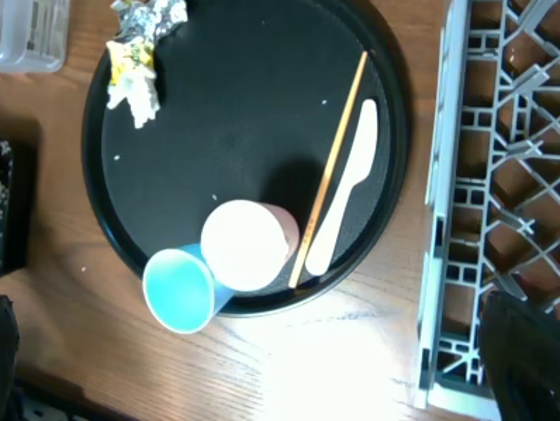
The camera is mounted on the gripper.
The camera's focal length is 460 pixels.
In an image editor, if I drag the gripper horizontally until it overlaps the blue cup, which direction, right or left, do I drag?
Left.

In photo terms, if a rope tied to the blue cup is pulled leftwards, does the blue cup move toward the centre or away from the centre?
Away from the centre.

